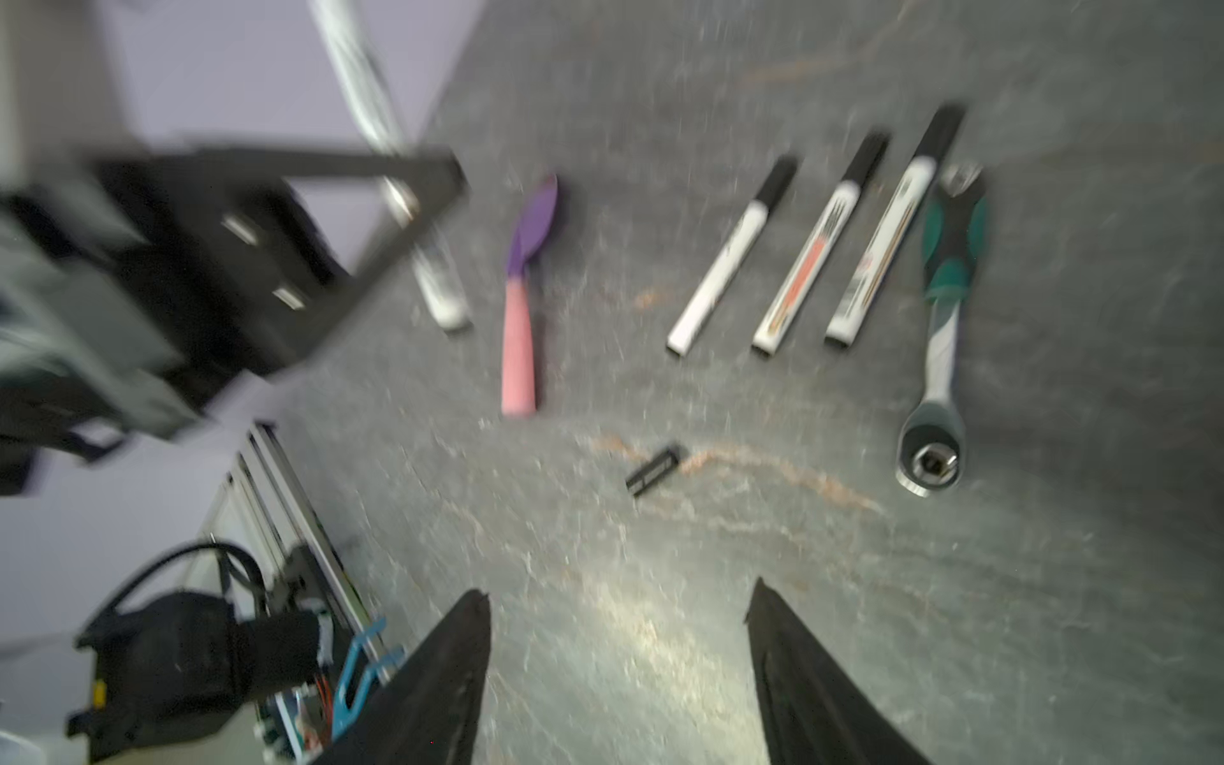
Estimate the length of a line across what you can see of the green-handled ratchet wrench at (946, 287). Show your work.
Real size ≈ 16.0 cm
Endpoints: (927, 495), (958, 166)
Size in pixels = √((958 − 927)² + (495 − 166)²) = 330 px
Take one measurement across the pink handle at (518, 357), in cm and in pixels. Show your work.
Real size ≈ 10.7 cm
Endpoints: (518, 277), (518, 416)
Size in pixels = 416 − 277 = 139 px
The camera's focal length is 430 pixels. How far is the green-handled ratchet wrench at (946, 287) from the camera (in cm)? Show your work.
Distance = focal length × real size / size in pixels = 430 × 16.0 / 330 = 20.8 cm
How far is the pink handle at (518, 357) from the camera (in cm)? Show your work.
Distance = focal length × real size / size in pixels = 430 × 10.7 / 139 = 33.1 cm
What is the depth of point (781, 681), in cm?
8.5
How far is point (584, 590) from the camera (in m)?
0.28
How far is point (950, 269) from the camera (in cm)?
20.9
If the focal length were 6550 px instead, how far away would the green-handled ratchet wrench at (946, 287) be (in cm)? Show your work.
Distance = focal length × real size / size in pixels = 6550 × 16.0 / 330 = 317.6 cm
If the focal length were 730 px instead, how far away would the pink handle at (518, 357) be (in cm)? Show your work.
Distance = focal length × real size / size in pixels = 730 × 10.7 / 139 = 56.2 cm
